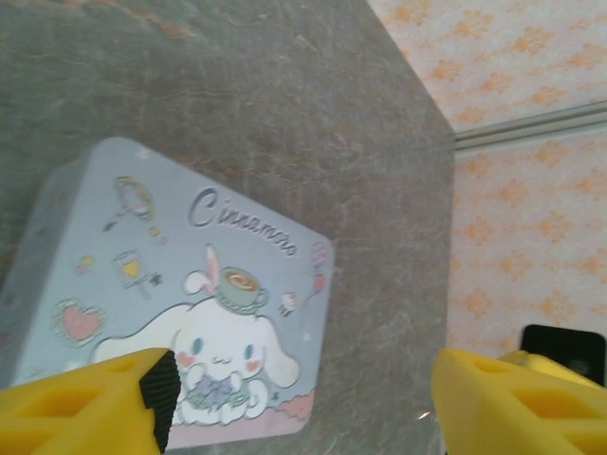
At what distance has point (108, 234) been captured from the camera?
0.153 m

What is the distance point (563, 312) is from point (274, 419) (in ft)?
1.936

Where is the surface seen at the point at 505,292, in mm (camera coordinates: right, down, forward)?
(373, 115, 667)

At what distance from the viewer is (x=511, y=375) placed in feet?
0.244

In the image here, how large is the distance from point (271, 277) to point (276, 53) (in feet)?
0.768

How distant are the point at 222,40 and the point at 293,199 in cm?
14.9

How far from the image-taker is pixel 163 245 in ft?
0.560

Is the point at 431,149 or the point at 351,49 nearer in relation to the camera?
the point at 351,49

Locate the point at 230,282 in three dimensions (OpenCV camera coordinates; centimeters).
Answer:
(-3.6, 2.9, 19.9)

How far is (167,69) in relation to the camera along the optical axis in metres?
0.262

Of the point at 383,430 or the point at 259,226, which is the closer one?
the point at 259,226

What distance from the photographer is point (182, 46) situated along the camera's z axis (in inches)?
10.75

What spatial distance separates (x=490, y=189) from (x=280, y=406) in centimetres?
68.0

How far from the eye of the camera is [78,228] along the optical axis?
14.4cm

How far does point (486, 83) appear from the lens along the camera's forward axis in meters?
0.645

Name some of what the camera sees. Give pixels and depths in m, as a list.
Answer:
- black block (564,346): 0.206 m
- orange-patterned wall (531,57): 0.577 m
- metal rail (531,128): 0.703 m
- grey table (285,114): 0.356 m
- pastel tin box (180,284): 0.177 m

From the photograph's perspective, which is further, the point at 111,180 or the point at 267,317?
the point at 267,317

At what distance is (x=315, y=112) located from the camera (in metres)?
0.393
